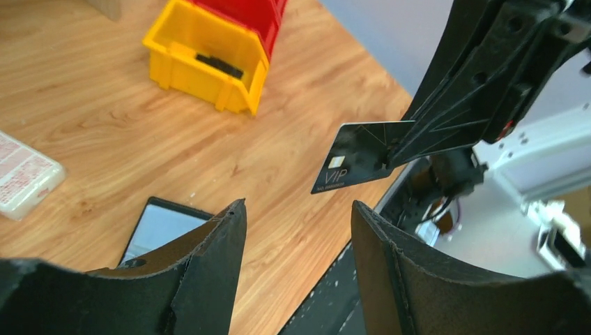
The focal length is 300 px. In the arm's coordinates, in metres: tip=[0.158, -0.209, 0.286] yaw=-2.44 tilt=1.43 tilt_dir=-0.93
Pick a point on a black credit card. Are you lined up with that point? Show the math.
Black credit card: at (353, 165)
Going straight down, the gripper lands at: (208, 288)
Error right in the picture ≈ 0.046 m
Error up in the picture ≈ 0.044 m
Picture right, in the arm's axes = (cos(yaw), sin(yaw)) = (cos(-2.44), sin(-2.44)) = (-0.764, -0.645)
Picture up, in the arm's axes = (-sin(yaw), cos(yaw)) = (0.645, -0.764)
Move = error right × picture right + error up × picture up = 0.046 × (-0.764, -0.645) + 0.044 × (0.645, -0.764) = (-0.007, -0.063) m
Goal = tip + move = (0.158, -0.209) + (-0.007, -0.063) = (0.151, -0.272) m
Length of the move = √((-0.007)² + (-0.063)²) = 0.063 m
Lined up (within 0.02 m)? 0.063 ≥ 0.02, so no
